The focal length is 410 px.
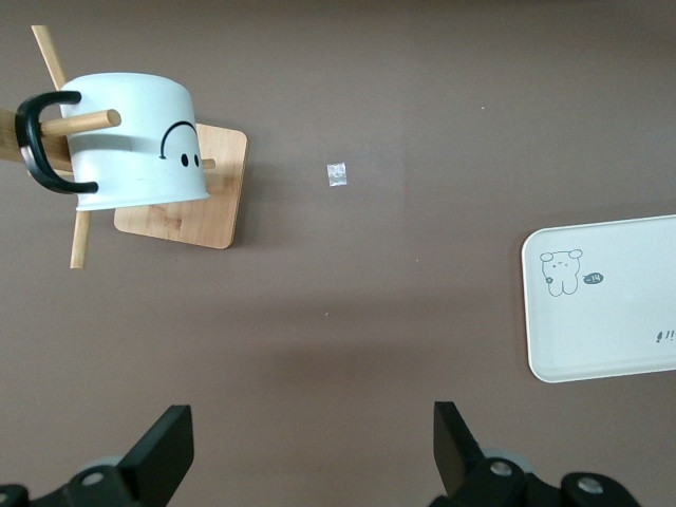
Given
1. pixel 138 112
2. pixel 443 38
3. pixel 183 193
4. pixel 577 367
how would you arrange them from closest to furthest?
pixel 138 112 < pixel 183 193 < pixel 443 38 < pixel 577 367

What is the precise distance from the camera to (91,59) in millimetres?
541

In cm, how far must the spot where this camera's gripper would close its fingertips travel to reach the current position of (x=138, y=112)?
22.9

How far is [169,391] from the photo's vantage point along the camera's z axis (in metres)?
0.58

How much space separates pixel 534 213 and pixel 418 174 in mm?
170

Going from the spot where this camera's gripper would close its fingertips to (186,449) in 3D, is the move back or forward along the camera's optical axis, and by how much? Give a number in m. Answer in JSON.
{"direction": "back", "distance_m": 0.019}

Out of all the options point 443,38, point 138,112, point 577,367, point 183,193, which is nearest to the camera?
point 138,112

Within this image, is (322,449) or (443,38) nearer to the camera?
(443,38)

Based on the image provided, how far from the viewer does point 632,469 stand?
0.59 metres

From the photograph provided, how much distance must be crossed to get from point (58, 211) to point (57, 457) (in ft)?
1.16

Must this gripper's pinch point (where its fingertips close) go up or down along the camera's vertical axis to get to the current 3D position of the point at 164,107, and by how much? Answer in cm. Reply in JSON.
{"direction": "up", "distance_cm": 16.7}

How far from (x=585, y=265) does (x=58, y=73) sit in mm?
632

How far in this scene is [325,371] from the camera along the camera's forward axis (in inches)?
22.81

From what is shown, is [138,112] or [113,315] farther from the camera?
[113,315]

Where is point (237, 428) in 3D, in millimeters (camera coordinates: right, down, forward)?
(-150, 245, 586)

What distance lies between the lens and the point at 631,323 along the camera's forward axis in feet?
1.89

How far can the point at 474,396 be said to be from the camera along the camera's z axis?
22.99 inches

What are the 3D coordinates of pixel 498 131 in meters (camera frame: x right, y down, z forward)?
(0.213, -0.172, 0.553)

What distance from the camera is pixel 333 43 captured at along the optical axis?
0.54 m

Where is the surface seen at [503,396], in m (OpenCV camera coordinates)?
(0.232, 0.199, 0.584)

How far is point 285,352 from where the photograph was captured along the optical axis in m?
0.58

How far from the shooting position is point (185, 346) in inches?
22.64

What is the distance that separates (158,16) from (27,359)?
508 millimetres

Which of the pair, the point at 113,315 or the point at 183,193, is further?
the point at 113,315

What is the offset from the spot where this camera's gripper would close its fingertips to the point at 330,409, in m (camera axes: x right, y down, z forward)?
(-0.006, 0.154, 0.420)

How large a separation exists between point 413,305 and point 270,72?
0.37 m

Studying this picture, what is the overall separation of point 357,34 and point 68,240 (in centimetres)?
48.5
